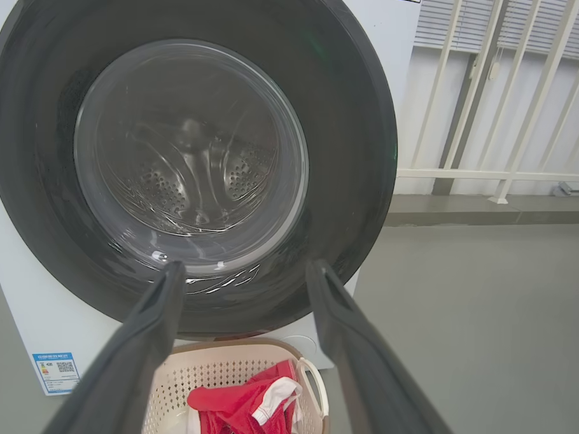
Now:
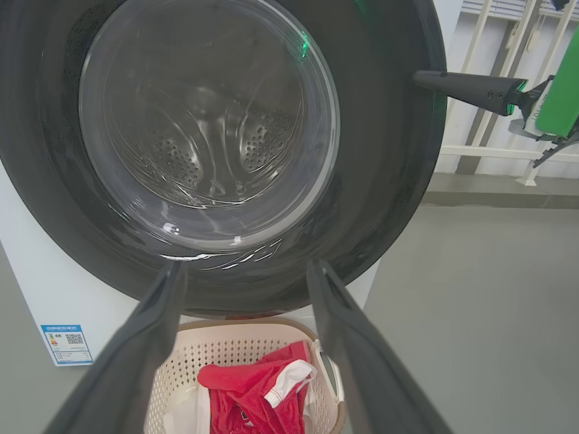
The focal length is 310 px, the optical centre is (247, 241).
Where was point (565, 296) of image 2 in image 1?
[542, 308]
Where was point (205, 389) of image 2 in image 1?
[195, 411]
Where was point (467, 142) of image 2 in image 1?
[440, 165]
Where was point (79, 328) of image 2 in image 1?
[70, 355]
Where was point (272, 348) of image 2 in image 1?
[259, 369]
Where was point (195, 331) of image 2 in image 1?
[184, 355]
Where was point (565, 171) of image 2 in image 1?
[534, 189]
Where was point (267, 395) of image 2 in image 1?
[255, 413]
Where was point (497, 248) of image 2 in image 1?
[474, 264]
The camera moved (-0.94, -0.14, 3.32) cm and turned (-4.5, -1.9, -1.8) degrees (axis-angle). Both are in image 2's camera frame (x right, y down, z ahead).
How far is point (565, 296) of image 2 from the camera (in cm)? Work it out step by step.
Same point in image 1: (542, 308)
Lens distortion: too large to triangulate
Depth ≈ 99.8 cm
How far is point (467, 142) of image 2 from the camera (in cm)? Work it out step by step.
Same point in image 1: (440, 165)
Lens distortion: small
Without the rotation = (440, 165) rotated by (4.5, 1.9, 1.8) degrees = (462, 143)
Shift in x = 462 - 467 = -5 px, too small to triangulate
Depth ≈ 139.7 cm
